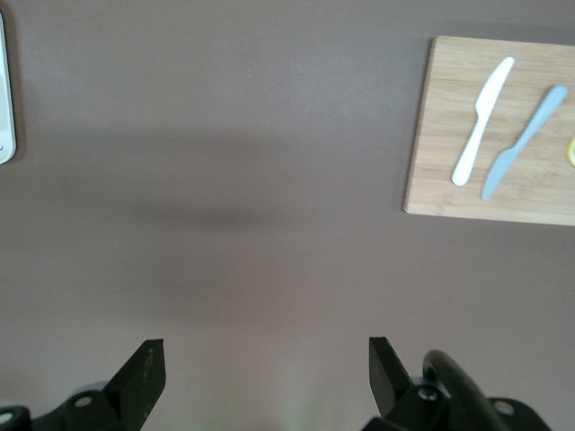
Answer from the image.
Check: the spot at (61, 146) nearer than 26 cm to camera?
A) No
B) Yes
A
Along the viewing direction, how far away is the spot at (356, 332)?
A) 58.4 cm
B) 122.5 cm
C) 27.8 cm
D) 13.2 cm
A
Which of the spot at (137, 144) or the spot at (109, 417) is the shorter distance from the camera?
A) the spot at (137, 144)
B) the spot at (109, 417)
B
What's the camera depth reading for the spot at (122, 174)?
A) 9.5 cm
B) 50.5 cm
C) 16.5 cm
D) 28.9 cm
B
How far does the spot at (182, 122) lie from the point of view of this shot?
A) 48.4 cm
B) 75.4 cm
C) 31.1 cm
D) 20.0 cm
A
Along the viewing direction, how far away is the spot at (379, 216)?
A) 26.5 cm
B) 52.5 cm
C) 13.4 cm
B
